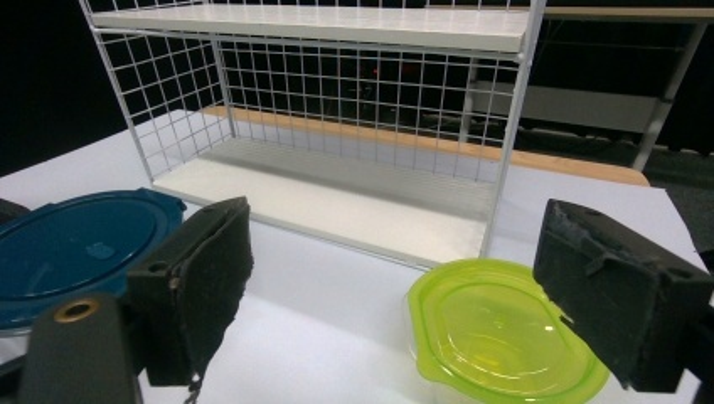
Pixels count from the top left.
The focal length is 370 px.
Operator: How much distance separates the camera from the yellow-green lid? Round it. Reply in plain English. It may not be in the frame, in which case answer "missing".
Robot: The yellow-green lid sits about 0.21 m away.
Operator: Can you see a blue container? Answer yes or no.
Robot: yes
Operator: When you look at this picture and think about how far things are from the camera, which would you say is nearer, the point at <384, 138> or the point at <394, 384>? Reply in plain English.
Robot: The point at <394, 384> is nearer.
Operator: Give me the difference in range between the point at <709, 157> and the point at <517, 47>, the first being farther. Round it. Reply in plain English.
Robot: It's 1.68 m farther away.
